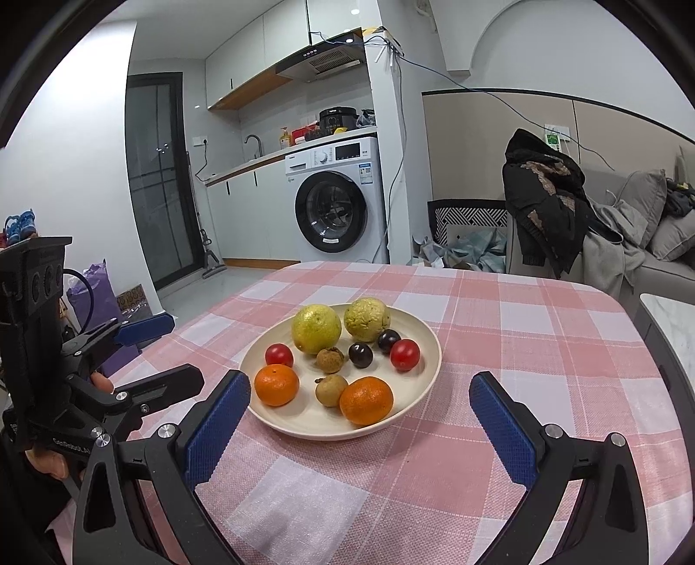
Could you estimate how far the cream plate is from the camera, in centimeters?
20.7
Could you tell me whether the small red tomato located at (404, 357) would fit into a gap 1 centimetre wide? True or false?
false
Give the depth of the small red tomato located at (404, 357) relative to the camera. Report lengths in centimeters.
23.7
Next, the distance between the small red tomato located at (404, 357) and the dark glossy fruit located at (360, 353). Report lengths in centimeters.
4.2
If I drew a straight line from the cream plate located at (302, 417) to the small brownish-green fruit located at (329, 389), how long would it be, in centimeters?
3.6
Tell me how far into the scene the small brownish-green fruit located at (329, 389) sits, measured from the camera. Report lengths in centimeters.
20.6
